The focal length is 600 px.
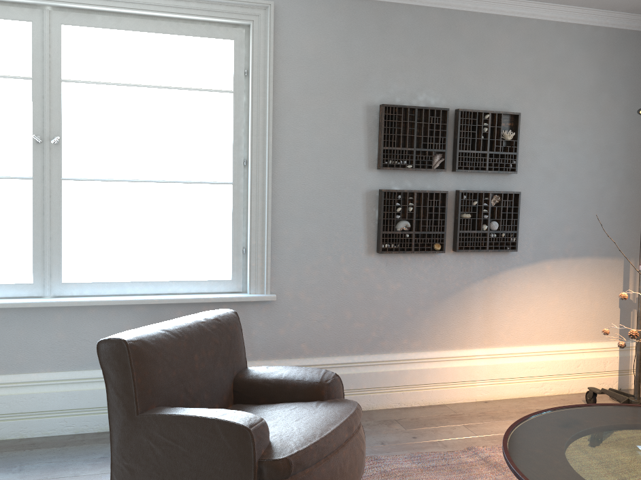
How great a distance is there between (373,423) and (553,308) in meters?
1.61

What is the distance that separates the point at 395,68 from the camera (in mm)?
3904

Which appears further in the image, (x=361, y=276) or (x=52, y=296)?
(x=361, y=276)

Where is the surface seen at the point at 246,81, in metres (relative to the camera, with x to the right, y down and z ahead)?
(-0.46, -0.98, 3.71)

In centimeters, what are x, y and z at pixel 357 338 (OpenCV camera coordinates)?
(24, 65, 395)

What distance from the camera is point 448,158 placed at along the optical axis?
13.3 ft

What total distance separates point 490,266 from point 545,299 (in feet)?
1.67

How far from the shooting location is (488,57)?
4077mm

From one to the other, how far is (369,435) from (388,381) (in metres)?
0.53

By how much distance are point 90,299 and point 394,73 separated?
2333 millimetres

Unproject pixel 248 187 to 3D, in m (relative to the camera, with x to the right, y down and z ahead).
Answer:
(-0.44, -0.32, 3.72)

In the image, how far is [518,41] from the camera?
413cm

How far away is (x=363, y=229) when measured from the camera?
391 cm

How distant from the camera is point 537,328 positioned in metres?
4.30

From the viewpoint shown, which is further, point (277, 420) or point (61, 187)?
point (61, 187)

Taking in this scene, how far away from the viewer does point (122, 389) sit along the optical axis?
2403 mm

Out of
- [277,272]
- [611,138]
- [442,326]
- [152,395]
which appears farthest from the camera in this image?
[611,138]

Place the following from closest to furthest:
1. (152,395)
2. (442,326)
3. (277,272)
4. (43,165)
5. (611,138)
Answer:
(152,395), (43,165), (277,272), (442,326), (611,138)

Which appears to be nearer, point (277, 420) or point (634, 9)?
point (277, 420)

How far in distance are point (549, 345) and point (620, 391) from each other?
615 millimetres

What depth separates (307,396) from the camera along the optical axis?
9.06 feet

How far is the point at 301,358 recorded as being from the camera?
3849mm

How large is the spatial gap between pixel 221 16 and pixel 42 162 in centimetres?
134
